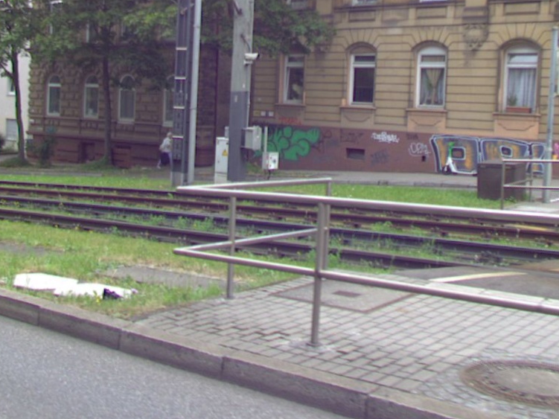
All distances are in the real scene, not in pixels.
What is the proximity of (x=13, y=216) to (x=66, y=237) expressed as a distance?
210 cm

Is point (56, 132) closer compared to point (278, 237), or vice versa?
point (278, 237)

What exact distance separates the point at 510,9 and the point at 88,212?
15702 mm

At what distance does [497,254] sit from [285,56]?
2060cm

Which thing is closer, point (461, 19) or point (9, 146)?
point (461, 19)

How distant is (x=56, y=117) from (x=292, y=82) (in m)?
14.0

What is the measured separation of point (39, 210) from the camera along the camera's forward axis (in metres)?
14.3

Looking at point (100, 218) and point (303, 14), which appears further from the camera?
point (303, 14)

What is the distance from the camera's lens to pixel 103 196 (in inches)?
679

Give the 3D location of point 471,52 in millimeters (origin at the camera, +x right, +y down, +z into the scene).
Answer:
(6191, -4943, 24012)

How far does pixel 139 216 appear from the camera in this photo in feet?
41.8

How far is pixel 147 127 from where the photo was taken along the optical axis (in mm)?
33141

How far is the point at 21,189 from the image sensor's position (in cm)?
1971

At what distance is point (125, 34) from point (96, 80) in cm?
810

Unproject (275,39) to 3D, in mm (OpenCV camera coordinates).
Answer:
(-150, -5536, 24519)

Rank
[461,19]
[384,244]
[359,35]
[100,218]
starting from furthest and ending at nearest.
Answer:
[359,35], [461,19], [100,218], [384,244]

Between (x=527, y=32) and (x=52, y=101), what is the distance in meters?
24.7

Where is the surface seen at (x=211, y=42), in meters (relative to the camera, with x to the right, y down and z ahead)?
(-2.18, -5.15, 23.11)

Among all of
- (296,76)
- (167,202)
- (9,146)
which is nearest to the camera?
(167,202)

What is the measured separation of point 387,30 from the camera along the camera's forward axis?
25.7 metres

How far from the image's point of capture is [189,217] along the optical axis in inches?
524

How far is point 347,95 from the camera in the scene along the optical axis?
88.8ft

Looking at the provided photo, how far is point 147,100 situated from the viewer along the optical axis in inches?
1295
